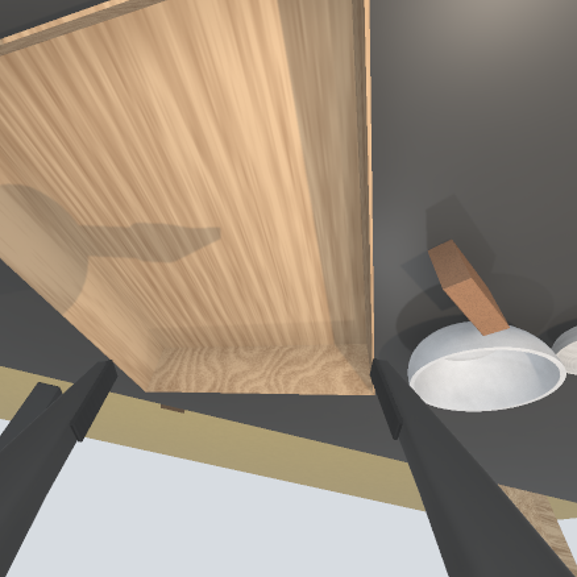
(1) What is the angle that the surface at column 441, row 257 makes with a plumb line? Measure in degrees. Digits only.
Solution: 0
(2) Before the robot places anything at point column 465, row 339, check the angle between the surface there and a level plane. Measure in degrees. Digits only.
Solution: 81
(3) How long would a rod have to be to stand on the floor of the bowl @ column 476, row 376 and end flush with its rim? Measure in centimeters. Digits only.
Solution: 4.9
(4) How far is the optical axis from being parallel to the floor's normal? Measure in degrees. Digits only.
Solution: 48
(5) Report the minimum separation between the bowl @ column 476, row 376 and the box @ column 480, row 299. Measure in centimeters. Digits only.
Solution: 1.4
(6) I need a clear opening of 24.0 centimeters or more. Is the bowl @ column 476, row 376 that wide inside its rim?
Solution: No.
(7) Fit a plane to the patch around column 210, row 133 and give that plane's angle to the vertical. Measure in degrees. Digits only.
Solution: 90
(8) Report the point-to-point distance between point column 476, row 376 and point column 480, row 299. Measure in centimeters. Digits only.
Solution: 19.6
